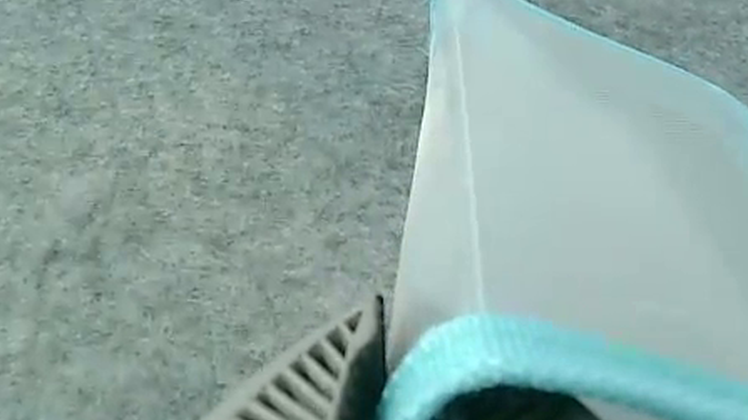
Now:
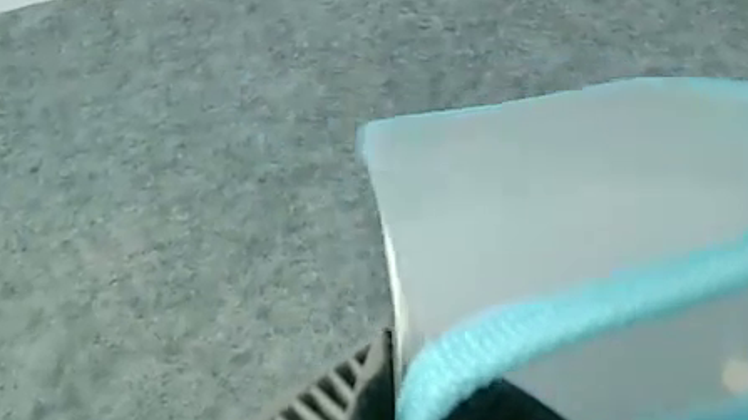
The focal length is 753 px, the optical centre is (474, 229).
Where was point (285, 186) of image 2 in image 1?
[399, 118]
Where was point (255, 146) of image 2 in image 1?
[379, 64]
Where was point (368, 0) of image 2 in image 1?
out of view
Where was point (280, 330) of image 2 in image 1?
[347, 269]
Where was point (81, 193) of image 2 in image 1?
[175, 39]
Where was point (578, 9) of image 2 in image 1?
out of view
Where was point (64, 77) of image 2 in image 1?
out of view
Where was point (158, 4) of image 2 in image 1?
out of view
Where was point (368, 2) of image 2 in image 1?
out of view
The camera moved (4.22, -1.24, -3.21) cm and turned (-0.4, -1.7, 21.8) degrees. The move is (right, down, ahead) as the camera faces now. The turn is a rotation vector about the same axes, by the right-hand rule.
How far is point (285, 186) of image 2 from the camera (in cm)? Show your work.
Match in image 1: (399, 118)
Lens distortion: small
Without the rotation = (399, 118) rotated by (0.4, 1.7, -21.8) degrees = (384, 145)
Parallax in x = 384 - 285 = 99 px
Pixels from centre = 384 - 474 = -90 px
Depth = (focal length * move right - pixels from centre * move ahead) / parallax = (753 * 4.22 - (-90) * (-3.21)) / 99 = (3177.66 - 288.9) / 99 = 2888.76 / 99 = 29.2 cm
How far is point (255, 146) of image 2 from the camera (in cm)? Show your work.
Match in image 1: (379, 64)
Lens distortion: small
Without the rotation = (379, 64) rotated by (0.4, 1.7, -21.8) degrees = (346, 102)
Parallax in x = 346 - 255 = 91 px
Pixels from centre = 346 - 474 = -128 px
Depth = (focal length * move right - pixels from centre * move ahead) / parallax = (753 * 4.22 - (-128) * (-3.21)) / 91 = (3177.66 - 410.88) / 91 = 2766.78 / 91 = 30.4 cm
